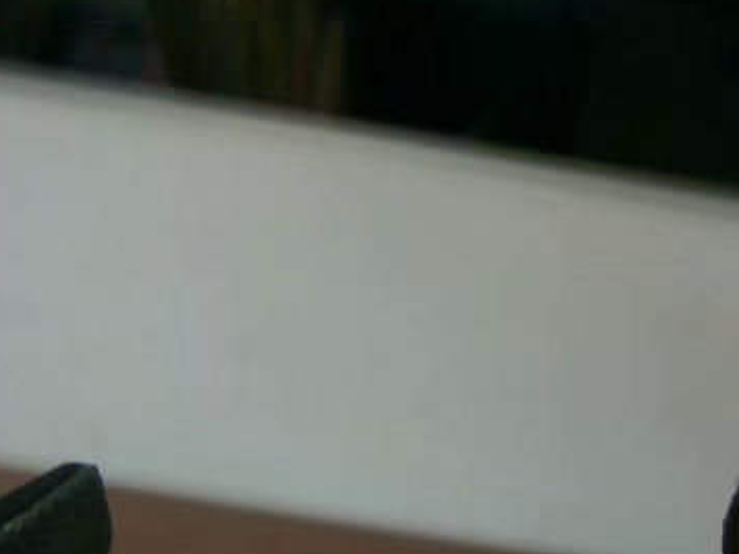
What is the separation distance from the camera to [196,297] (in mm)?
704

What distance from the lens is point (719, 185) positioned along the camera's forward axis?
0.69m

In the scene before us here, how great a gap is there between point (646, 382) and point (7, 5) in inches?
30.51

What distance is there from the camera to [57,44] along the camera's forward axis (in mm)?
722

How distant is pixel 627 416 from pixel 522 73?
0.38m

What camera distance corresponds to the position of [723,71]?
68.8cm

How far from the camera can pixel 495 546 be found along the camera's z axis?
71.3 cm

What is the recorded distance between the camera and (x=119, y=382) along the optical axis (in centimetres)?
72.2

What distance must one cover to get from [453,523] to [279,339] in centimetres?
26.9

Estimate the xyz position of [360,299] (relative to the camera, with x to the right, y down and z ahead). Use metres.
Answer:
(-0.008, 0.023, 0.690)

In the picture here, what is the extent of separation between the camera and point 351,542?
0.65 m

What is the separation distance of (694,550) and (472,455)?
10.24 inches

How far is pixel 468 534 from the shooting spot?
2.346 feet

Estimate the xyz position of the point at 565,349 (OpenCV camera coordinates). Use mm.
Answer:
(201, 74, 681)

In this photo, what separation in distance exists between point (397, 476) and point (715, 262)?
15.47 inches

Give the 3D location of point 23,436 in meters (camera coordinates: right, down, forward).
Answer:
(-0.365, 0.169, 0.738)

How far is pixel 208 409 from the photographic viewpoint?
2.359 ft

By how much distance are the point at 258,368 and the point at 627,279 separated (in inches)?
15.29

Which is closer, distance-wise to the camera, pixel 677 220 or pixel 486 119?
pixel 677 220
